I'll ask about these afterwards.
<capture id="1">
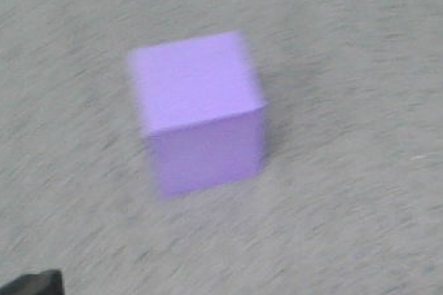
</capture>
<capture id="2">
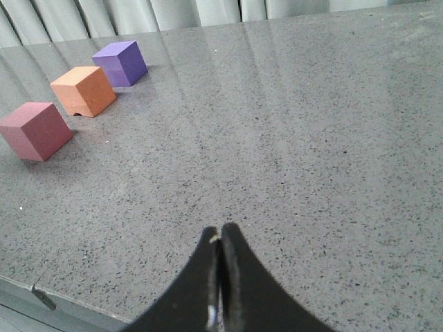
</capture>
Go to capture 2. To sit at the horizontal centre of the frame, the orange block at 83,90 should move right.
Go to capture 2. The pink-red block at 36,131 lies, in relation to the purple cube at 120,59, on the left side of it in the image.
